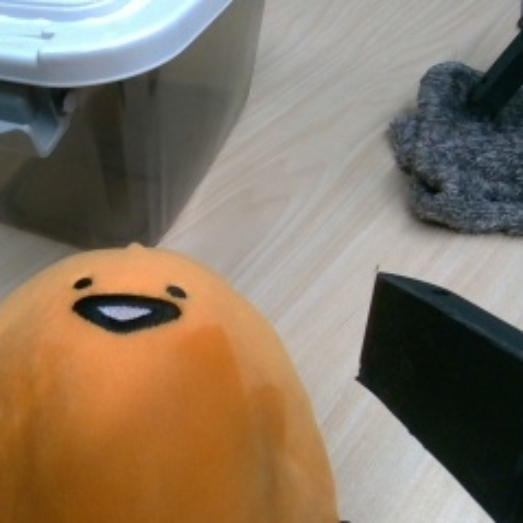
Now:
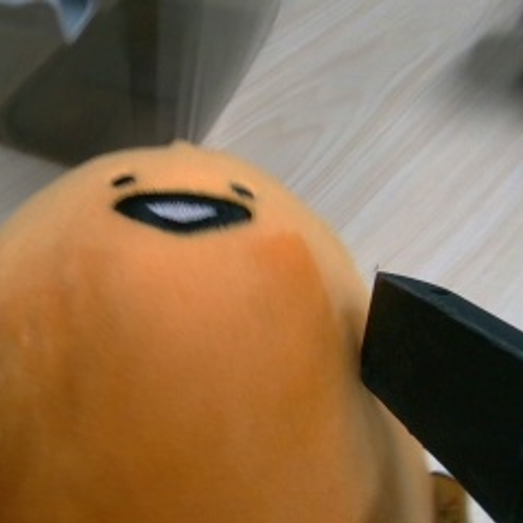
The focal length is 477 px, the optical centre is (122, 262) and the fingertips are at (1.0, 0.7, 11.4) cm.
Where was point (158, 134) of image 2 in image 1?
[133, 215]
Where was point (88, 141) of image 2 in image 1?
[75, 220]
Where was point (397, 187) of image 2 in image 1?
[353, 253]
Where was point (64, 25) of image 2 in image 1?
[38, 145]
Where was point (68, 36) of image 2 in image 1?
[43, 151]
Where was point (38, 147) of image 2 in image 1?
[32, 226]
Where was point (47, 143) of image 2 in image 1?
[40, 222]
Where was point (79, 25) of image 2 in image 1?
[52, 143]
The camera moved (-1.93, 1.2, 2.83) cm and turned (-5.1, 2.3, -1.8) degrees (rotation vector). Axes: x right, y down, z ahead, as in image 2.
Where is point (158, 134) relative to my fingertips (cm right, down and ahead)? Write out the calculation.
In image 1: (133, 215)
Lens distortion: small
With the camera's turn undone = (133, 215) rotated by (5.1, -2.3, 1.8) degrees = (116, 172)
Shift in x = 116 - 158 = -42 px
Pixels from centre = 116 - 122 = -6 px
Depth = (focal length * move right - pixels from centre * move ahead) / shift = (477 * (-1.93) - (-6) * 2.83) / (-42) = (-920.61 - (-16.98)) / (-42) = -903.63 / (-42) = 21.5 cm
Right of the camera = (x - centre x) * depth / focal length = (158 - 122) * 21.5 / 477 = 1.6 cm
Down from the camera = (y - centre y) * depth / focal length = (134 - 262) * 21.5 / 477 = -5.8 cm
From the fingertips = (right, down, depth) - fingertips = (1.6, -5.8, 21.5) - (1.0, 0.7, 11.4) = (0.6, -6.5, 10.1) cm
Between the fingers? no
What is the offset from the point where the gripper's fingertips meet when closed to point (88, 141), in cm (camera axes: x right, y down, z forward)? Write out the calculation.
In image 1: (75, 220)
Lens distortion: small
With the camera's turn undone = (75, 220) rotated by (5.1, -2.3, 1.8) degrees = (57, 175)
Shift in y = 175 - 141 = 34 px
Pixels from centre = 175 - 262 = -87 px
Depth = (focal length * move down - pixels from centre * move ahead) / shift = (477 * 1.2 - (-87) * 2.83) / 34 = (572.4 - (-246.21)) / 34 = 818.61 / 34 = 24.1 cm
Right of the camera = (x - centre x) * depth / focal length = (88 - 122) * 24.1 / 477 = -1.7 cm
Down from the camera = (y - centre y) * depth / focal length = (141 - 262) * 24.1 / 477 = -6.1 cm
From the fingertips = (right, down, depth) - fingertips = (-1.7, -6.1, 24.1) - (1.0, 0.7, 11.4) = (-2.7, -6.8, 12.7) cm
Between the fingers? no
